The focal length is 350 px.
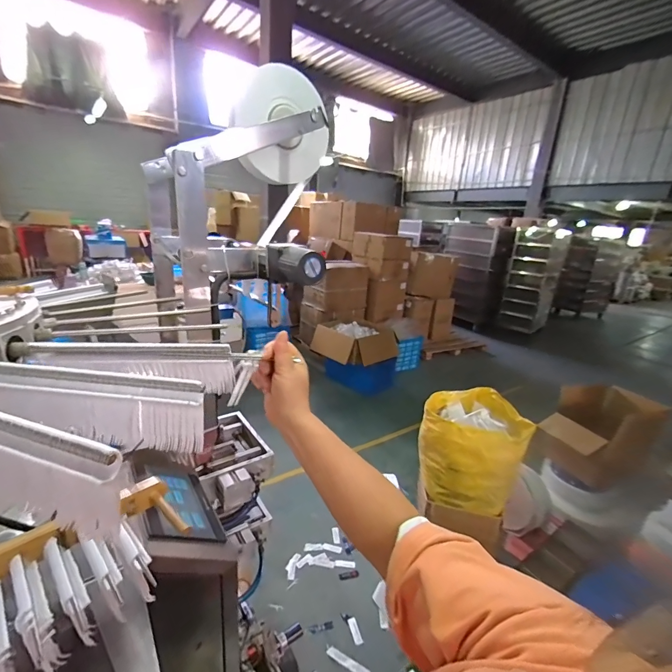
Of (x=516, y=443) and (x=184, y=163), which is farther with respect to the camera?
(x=516, y=443)

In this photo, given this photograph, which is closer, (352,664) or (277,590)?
(352,664)

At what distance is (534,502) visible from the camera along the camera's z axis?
178.1cm

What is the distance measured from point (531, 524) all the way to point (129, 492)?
6.464ft

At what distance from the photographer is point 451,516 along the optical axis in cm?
119.1

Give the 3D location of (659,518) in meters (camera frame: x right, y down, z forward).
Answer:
(1.127, 0.635, 1.207)

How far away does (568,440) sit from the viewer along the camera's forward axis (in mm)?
1654

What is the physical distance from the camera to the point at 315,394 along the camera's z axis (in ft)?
9.597

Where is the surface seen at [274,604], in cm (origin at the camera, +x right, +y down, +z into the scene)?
(-25.2, 109.1, 141.0)

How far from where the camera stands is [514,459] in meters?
1.154

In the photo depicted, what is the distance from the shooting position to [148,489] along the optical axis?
447mm

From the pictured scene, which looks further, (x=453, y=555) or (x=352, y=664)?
(x=352, y=664)

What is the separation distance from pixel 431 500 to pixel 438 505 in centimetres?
3.0

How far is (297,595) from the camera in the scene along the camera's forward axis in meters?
1.497

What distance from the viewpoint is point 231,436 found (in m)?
1.103

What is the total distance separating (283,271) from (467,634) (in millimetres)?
597

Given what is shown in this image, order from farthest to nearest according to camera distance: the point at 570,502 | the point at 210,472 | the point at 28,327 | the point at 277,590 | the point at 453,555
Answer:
the point at 570,502 → the point at 277,590 → the point at 210,472 → the point at 28,327 → the point at 453,555

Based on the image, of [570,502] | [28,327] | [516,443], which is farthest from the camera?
[570,502]

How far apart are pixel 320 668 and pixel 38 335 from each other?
1.410 m

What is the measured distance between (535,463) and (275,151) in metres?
1.951

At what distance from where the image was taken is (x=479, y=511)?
1.196m

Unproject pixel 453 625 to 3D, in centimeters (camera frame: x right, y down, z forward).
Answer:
(9.0, 22.2, 26.6)

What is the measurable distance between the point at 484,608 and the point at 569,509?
2.011 m
